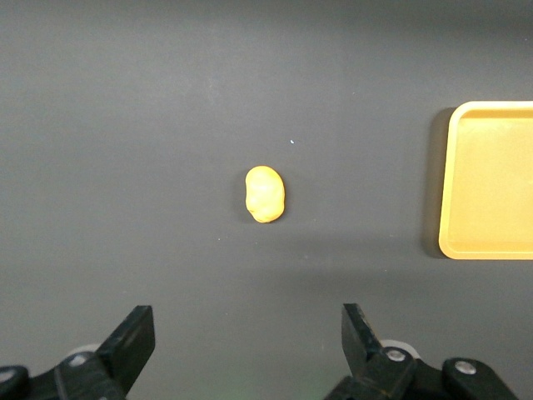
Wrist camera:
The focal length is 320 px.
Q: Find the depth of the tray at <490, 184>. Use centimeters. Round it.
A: 55 cm
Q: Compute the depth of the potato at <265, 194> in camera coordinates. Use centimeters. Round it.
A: 52 cm
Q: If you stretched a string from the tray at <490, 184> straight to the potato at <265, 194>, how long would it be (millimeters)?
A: 391 mm
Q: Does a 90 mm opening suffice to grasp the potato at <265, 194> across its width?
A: yes
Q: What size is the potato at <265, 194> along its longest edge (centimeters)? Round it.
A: 9 cm
